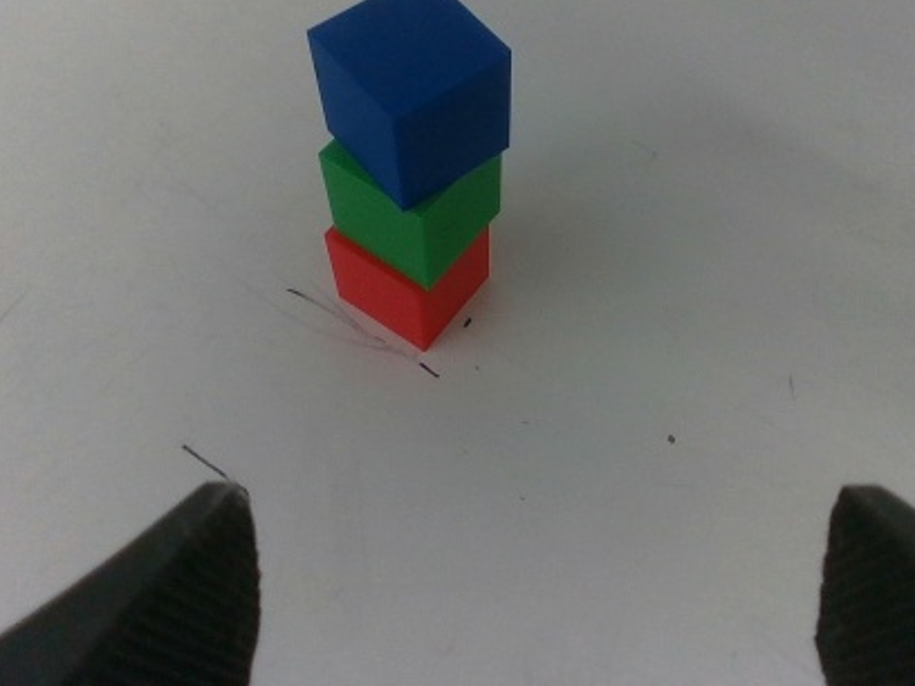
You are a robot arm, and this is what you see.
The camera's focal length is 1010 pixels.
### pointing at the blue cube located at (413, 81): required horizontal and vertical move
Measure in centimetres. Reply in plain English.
Move 3.1 cm to the left and 2.1 cm up.

